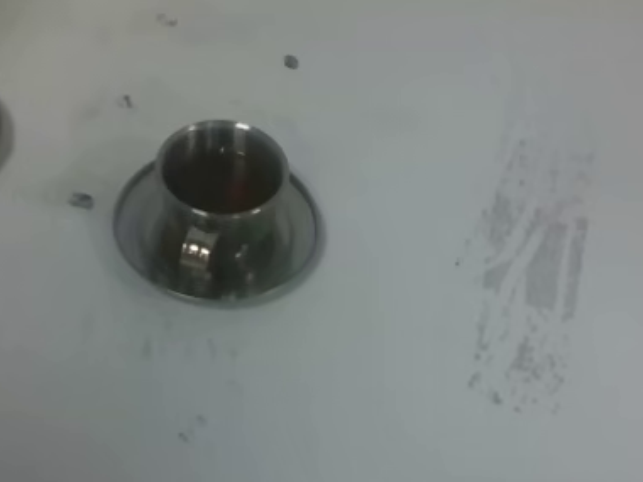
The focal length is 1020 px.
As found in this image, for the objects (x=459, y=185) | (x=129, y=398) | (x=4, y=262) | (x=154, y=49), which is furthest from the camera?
(x=154, y=49)

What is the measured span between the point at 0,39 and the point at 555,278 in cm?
31.3

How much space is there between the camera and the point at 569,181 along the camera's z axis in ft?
1.729

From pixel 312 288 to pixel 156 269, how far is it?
0.232 feet

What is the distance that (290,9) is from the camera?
0.595 m

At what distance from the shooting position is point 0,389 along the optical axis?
403 millimetres

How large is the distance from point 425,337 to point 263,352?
0.073m

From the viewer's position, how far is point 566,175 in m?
0.530

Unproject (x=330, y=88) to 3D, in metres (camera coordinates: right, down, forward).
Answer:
(0.005, -0.081, 0.553)

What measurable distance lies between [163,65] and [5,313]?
181 millimetres

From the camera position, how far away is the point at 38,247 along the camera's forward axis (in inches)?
17.87

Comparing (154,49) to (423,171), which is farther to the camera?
(154,49)

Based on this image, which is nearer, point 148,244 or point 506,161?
point 148,244

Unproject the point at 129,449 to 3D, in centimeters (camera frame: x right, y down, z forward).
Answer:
(-7.5, 8.2, 39.3)

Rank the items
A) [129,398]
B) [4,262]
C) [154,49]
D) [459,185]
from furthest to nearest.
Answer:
[154,49] > [459,185] > [4,262] > [129,398]

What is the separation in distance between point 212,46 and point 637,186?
9.22 inches

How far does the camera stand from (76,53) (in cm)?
54.6

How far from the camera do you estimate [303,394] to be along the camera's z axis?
421 millimetres

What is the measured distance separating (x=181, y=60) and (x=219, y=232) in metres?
0.158

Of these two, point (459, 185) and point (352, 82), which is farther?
point (352, 82)

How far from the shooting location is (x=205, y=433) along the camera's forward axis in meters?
0.402

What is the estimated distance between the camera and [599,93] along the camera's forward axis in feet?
1.891

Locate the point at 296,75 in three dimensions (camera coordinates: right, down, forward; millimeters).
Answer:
(-14, -89, 557)
